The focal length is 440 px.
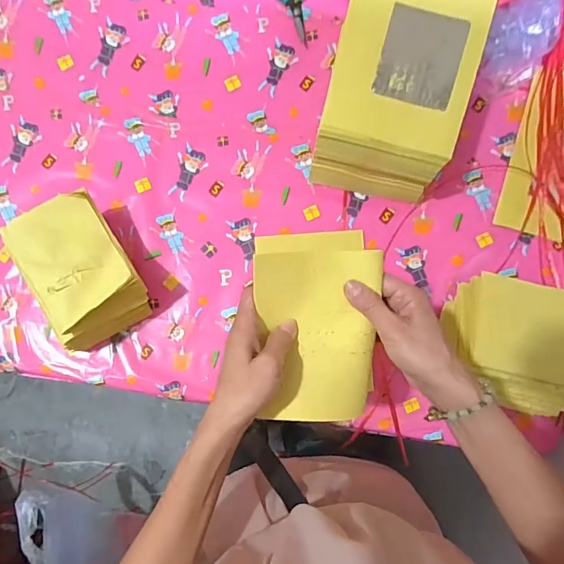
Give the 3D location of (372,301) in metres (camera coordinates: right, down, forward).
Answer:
(0.078, 0.019, 0.393)

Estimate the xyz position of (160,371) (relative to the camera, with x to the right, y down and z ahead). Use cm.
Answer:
(-17.7, 13.1, 61.6)

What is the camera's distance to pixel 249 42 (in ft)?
2.261

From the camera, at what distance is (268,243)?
65.1 cm

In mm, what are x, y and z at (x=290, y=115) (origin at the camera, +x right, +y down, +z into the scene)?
(10, -236, 679)

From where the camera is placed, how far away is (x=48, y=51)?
669 millimetres

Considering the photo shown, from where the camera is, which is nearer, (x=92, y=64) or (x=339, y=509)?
(x=339, y=509)

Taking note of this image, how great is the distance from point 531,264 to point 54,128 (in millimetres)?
714

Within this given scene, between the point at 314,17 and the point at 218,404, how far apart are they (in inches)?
23.59

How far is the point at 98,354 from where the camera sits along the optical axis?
62.0cm

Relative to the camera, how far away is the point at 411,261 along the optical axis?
2.163 feet

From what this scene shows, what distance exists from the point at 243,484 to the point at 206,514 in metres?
0.140

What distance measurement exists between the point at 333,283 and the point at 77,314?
31.0 cm

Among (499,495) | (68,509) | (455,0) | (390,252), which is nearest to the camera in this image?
(499,495)

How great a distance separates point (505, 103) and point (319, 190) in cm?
29.2

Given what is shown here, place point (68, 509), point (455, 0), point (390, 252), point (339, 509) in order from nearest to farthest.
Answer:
point (339, 509), point (455, 0), point (390, 252), point (68, 509)

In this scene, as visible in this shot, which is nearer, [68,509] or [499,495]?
[499,495]

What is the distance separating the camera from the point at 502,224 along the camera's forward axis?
0.664 m

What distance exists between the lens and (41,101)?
65.9cm

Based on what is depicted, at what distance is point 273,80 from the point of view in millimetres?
685

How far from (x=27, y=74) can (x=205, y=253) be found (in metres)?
0.368

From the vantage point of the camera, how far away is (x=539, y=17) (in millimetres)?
641

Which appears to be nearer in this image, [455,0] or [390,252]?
[455,0]
